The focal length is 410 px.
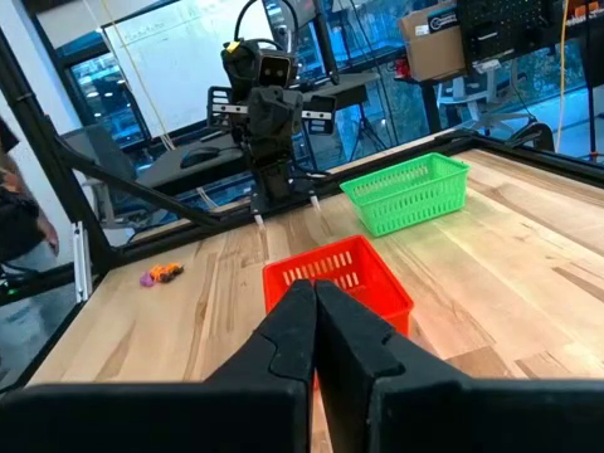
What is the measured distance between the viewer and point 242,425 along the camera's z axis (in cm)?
3.5

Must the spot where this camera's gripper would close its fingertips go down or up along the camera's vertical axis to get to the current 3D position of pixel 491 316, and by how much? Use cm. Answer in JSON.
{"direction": "down", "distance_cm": 5.8}

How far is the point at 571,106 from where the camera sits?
3298 mm

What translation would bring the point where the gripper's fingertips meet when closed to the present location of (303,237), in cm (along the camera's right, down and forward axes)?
(-0.2, -0.2, 52.0)

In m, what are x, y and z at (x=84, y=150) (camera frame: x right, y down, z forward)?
(-1.485, -0.521, 2.684)

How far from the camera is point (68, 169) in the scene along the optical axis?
2.265 feet

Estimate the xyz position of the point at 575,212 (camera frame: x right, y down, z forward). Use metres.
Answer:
(0.301, -0.016, 0.464)

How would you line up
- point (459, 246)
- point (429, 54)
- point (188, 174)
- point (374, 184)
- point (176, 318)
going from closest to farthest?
point (459, 246) < point (176, 318) < point (374, 184) < point (188, 174) < point (429, 54)

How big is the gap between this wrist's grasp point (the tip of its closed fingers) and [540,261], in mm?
370

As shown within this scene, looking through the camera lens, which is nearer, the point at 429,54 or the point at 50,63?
the point at 429,54

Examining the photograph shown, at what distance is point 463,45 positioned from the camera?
7.195 ft

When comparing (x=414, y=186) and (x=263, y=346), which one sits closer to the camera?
(x=263, y=346)

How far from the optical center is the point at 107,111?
3.40 meters

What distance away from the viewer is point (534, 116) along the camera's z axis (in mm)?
3366

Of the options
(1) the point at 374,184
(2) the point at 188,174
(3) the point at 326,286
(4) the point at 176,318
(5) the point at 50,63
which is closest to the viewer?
(3) the point at 326,286

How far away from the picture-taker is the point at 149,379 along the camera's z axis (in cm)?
40.9

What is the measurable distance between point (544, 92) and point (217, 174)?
332.8 centimetres

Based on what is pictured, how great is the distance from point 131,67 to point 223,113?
2994 mm

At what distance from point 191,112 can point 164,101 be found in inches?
9.07

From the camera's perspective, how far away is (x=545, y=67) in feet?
11.00

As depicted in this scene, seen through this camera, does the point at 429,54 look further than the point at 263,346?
Yes

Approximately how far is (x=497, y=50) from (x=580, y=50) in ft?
4.91

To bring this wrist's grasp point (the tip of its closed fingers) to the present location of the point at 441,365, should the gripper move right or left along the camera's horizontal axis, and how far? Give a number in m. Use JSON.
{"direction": "right", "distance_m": 0.017}

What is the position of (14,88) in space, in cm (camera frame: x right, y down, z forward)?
(-47.1, -22.6, 63.2)

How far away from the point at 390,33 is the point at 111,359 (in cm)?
354.3

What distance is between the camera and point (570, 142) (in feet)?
9.06

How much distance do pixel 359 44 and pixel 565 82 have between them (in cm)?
164.1
